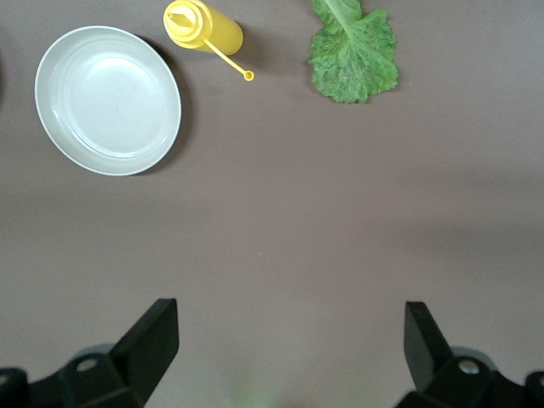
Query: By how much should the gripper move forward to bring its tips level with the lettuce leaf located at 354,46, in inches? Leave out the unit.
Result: 13.5
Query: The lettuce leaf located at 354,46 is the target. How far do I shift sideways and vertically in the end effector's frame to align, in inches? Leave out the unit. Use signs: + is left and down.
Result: [-2.2, -6.9]
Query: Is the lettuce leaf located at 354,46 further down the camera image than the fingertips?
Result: no
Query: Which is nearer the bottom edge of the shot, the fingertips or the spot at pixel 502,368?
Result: the spot at pixel 502,368
